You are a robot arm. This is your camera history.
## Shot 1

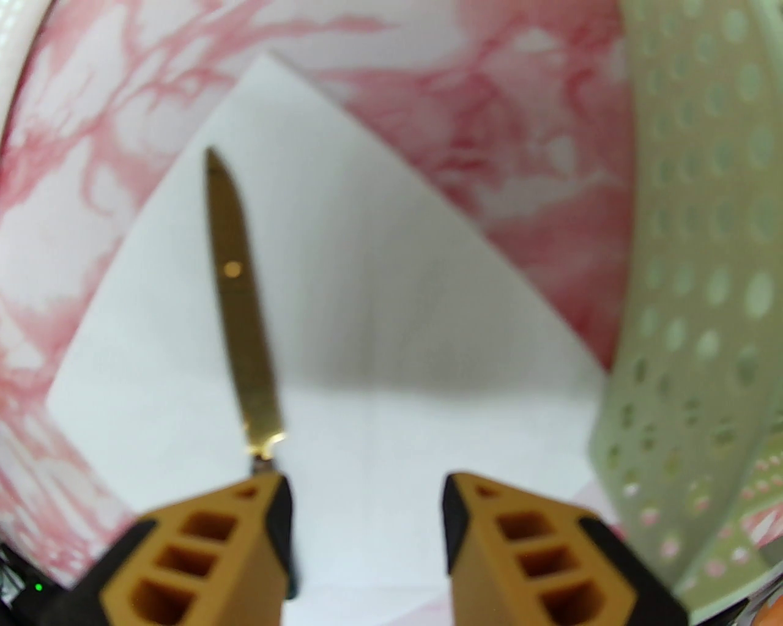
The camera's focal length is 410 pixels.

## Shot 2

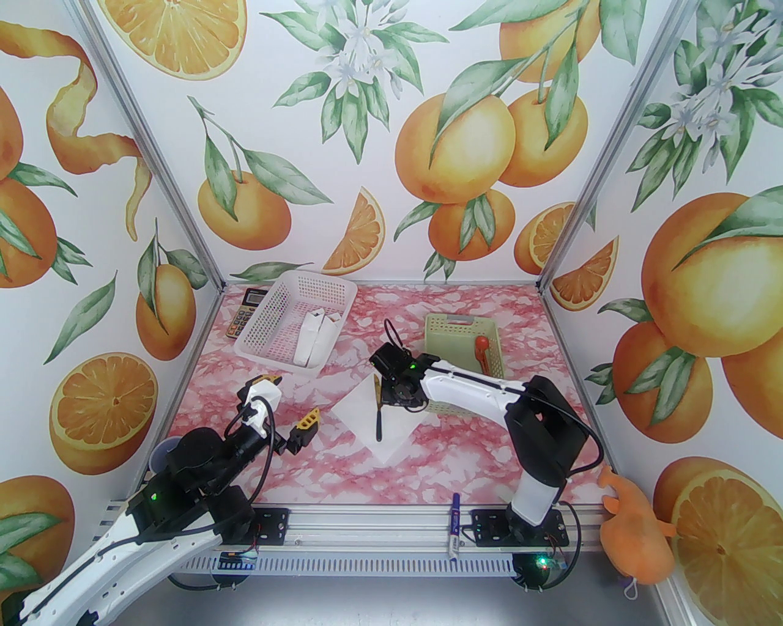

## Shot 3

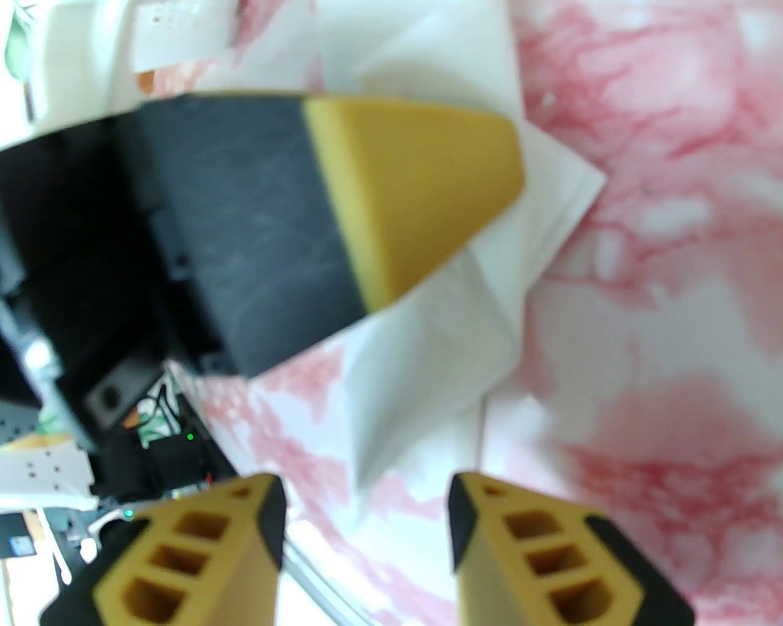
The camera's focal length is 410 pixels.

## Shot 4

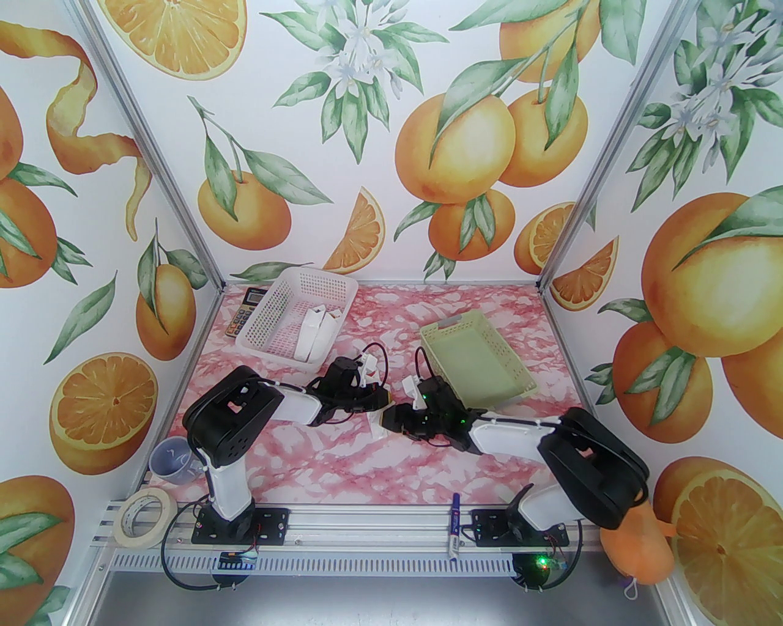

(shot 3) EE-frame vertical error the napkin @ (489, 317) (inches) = up by 1.3
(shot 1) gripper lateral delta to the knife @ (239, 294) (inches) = left by 1.8
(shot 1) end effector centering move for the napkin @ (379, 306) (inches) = right by 0.1, then up by 0.9
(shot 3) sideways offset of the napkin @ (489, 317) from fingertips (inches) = right by 1.2
